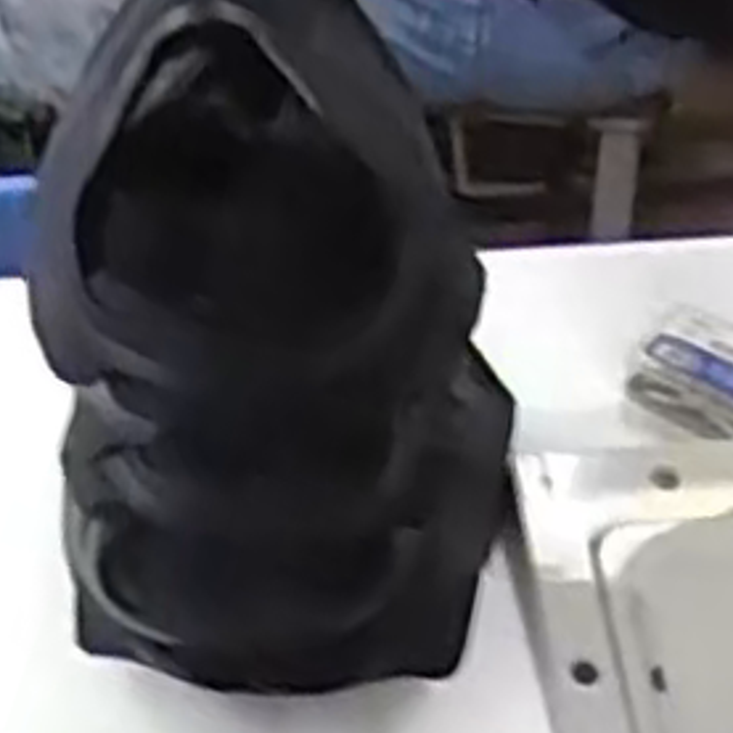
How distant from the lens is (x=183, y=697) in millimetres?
697

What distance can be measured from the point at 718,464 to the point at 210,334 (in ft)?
1.062

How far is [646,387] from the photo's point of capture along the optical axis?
829 millimetres

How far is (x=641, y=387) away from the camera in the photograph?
0.830m

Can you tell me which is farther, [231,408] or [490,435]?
[490,435]

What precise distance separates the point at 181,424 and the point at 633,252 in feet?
1.335

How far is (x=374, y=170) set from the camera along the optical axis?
58.2cm

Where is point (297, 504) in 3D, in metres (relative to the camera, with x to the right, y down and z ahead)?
(-0.027, 0.054, 0.627)

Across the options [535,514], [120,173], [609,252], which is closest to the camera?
[120,173]

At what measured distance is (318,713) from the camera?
27.54 inches

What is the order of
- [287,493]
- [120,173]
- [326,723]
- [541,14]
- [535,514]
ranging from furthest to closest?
[541,14], [535,514], [326,723], [287,493], [120,173]

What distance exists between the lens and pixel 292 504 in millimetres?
625

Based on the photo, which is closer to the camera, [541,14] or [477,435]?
[477,435]

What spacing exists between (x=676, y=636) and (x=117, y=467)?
9.94 inches

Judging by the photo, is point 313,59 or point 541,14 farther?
point 541,14

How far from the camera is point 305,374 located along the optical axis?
60.0 centimetres

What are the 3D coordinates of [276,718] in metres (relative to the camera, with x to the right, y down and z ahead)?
(-0.039, 0.153, 0.693)

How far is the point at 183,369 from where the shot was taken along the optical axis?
567mm

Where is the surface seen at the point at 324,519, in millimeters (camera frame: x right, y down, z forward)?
(-17, 61, 637)

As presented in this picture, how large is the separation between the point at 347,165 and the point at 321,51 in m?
0.083

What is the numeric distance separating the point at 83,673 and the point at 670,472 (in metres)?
0.294

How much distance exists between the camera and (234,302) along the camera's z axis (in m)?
0.571

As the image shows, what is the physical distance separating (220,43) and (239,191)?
86 mm
